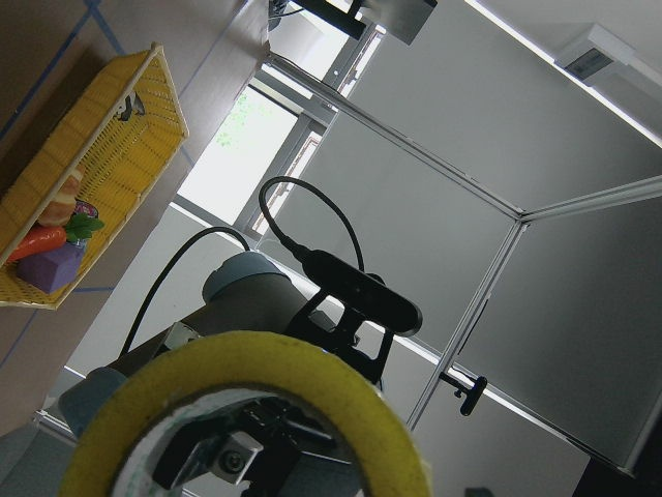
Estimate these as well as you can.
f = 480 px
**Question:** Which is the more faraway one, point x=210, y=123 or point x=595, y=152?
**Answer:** Point x=595, y=152.

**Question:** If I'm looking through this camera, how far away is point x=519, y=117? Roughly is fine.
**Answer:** ~2.4 m.

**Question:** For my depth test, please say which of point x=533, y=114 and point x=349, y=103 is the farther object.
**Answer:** Point x=533, y=114.

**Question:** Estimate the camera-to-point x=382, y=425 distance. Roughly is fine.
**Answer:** ~0.1 m.

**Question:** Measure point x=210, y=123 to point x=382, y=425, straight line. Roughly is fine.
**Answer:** ~1.1 m.

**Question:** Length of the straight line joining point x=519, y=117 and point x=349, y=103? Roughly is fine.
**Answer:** ~1.5 m.

